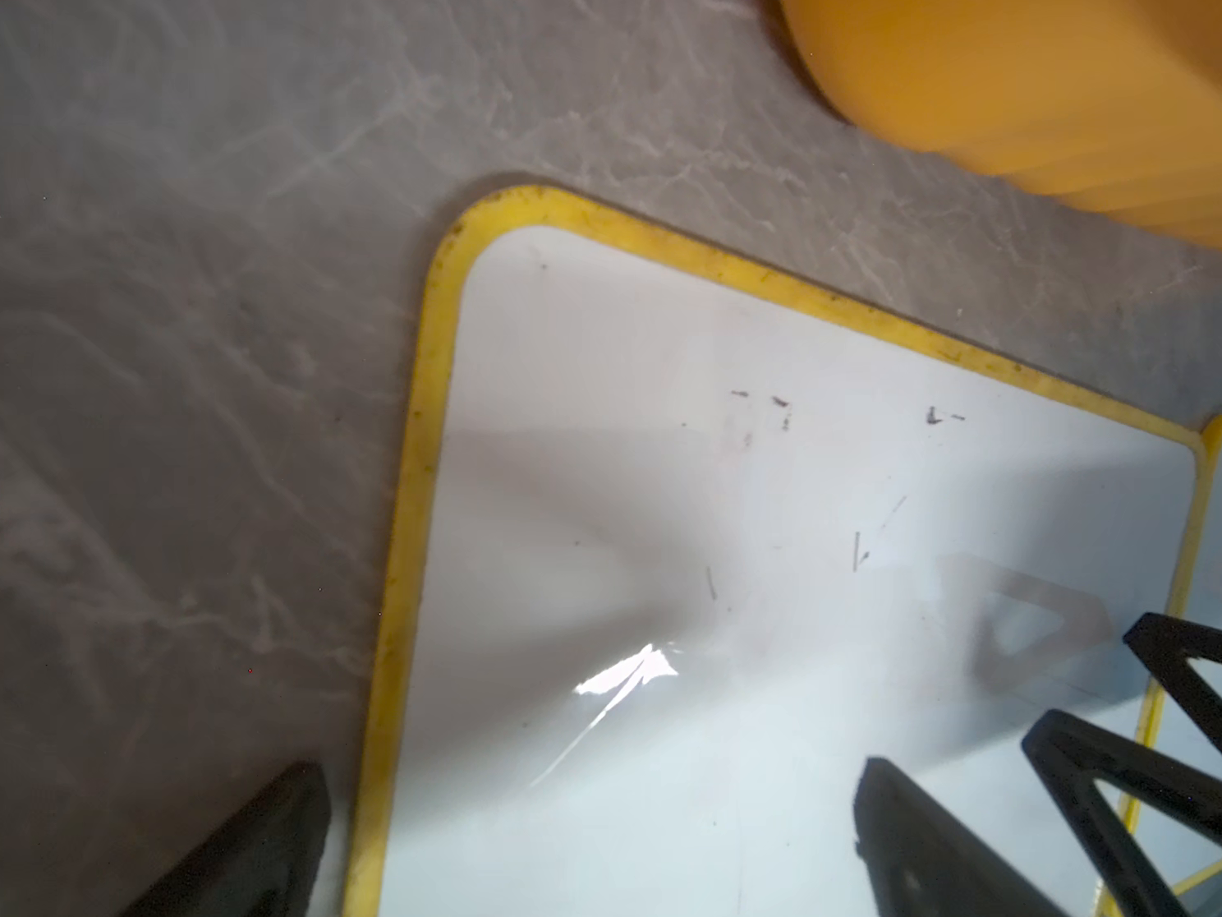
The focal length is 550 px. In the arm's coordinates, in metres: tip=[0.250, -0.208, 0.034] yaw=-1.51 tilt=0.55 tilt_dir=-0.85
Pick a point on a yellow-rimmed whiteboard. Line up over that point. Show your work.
Yellow-rimmed whiteboard: at (775, 540)
Going straight down, the gripper lands at: (550, 730)
Gap right in the picture ≈ 0.056 m
Gap up in the picture ≈ 0.032 m
Picture right, in the arm's axes = (cos(yaw), sin(yaw)) = (cos(-1.51), sin(-1.51)) = (0.061, -0.998)
Picture up, in the arm's axes = (-sin(yaw), cos(yaw)) = (0.998, 0.061)
Move = gap right × picture right + gap up × picture up = 0.056 × (0.061, -0.998) + 0.032 × (0.998, 0.061) = (0.035, -0.054) m
Target = tip + move = (0.250, -0.208) + (0.035, -0.054) = (0.285, -0.262) m
Distance to move = √(0.035² + (-0.054)²) = 0.064 m
Lined up to begin with (within 0.02 m)? 0.064 ≥ 0.02, so no
